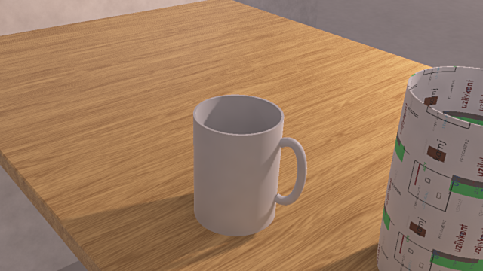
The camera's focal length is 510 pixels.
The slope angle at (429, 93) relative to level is 90 deg.
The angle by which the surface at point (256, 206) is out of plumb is 0 deg.
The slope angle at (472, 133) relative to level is 90 deg.
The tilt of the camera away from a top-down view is 61 deg.
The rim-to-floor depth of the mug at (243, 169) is 12 centimetres.
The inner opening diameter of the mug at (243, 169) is 9 centimetres.
